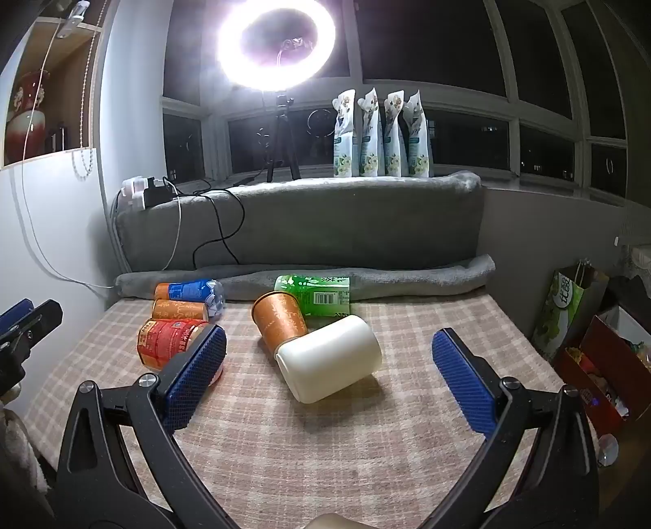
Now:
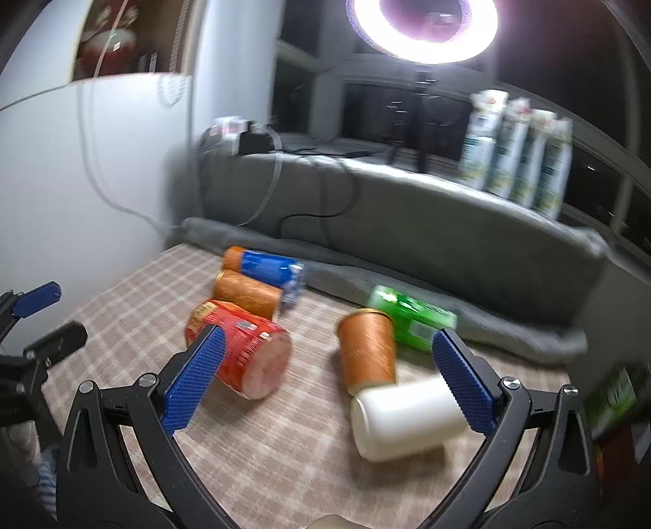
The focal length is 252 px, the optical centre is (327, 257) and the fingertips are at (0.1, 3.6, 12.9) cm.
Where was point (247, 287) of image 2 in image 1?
[177, 307]
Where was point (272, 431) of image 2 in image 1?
[226, 408]
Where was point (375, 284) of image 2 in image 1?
[277, 277]
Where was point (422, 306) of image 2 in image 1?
[318, 280]
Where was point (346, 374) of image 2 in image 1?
[268, 345]
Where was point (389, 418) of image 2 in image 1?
[304, 359]
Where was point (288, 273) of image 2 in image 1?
[207, 290]
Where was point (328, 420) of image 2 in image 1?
[268, 388]
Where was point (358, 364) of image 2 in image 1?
[273, 332]
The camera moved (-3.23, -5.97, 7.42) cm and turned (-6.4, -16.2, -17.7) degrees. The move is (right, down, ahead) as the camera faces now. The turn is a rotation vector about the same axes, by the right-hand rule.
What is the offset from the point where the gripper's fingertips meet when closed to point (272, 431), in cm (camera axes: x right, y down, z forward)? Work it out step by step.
Same point in image 1: (226, 408)
Lens distortion: too large to triangulate
Depth ≈ 19.7 cm
Right of the camera ≈ -5.3 cm
Down from the camera ≈ 17.0 cm
Offset = (right, down, depth) - fingertips = (-5.3, 17.0, 19.7) - (0.1, 3.6, 12.9) = (-5.4, 13.4, 6.8) cm
Would closing now pinch that exact spot? no
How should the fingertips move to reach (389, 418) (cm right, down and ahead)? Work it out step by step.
Same point in image 1: (304, 359)
Lens distortion: too large to triangulate
Depth ≈ 16.1 cm
Right of the camera ≈ 4.8 cm
Down from the camera ≈ 12.5 cm
Offset = (right, down, depth) - fingertips = (4.8, 12.5, 16.1) - (0.1, 3.6, 12.9) = (4.7, 8.9, 3.2) cm
Would closing now pinch that exact spot? no
